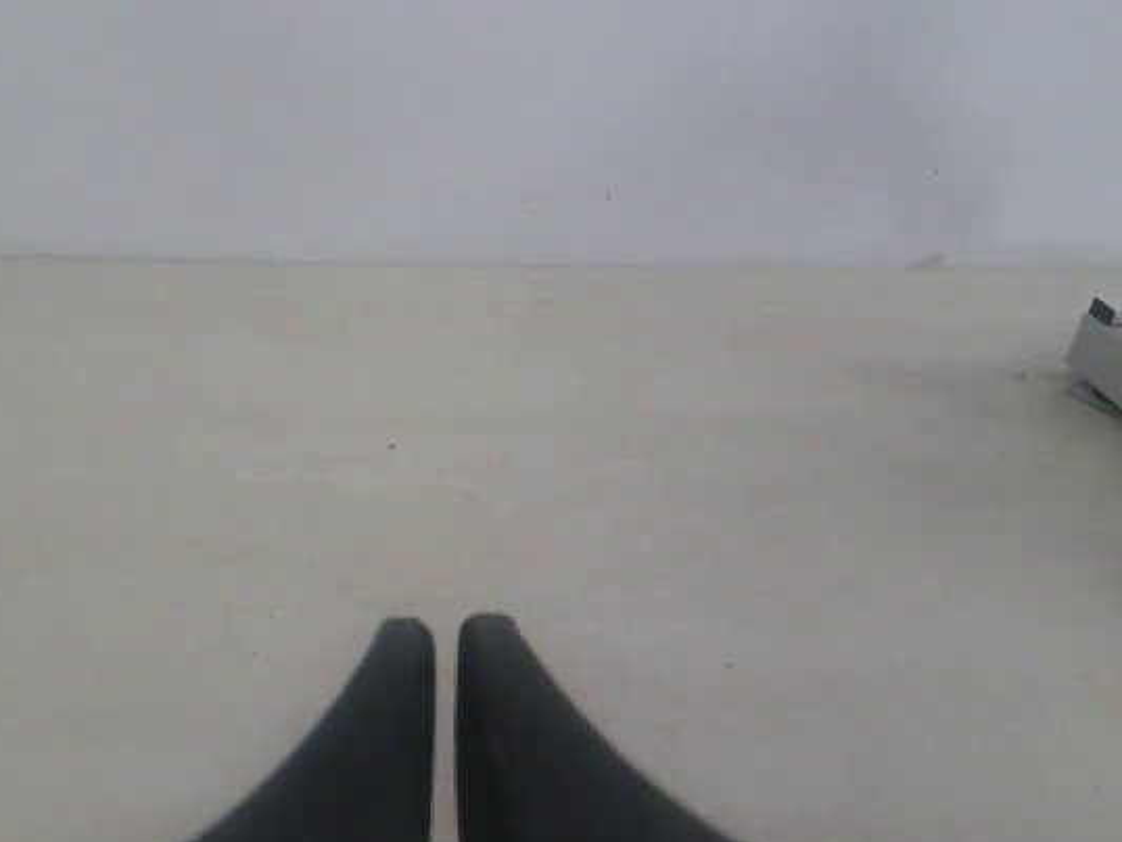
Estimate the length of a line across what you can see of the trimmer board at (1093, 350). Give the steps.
Actual span ≈ 5.0 cm
Endpoints: (1093, 299), (1093, 389)
Span in the image = 389 - 299 = 90 px
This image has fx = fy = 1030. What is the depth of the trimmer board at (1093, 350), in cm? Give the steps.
Distance from the camera = focal length × actual span / span in the image = 1030 × 5.0 / 90 = 57.2 cm
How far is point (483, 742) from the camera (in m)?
0.092
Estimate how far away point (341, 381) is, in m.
0.564
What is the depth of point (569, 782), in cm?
7.9
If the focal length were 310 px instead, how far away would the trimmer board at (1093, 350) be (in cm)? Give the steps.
Distance from the camera = focal length × actual span / span in the image = 310 × 5.0 / 90 = 17.2 cm
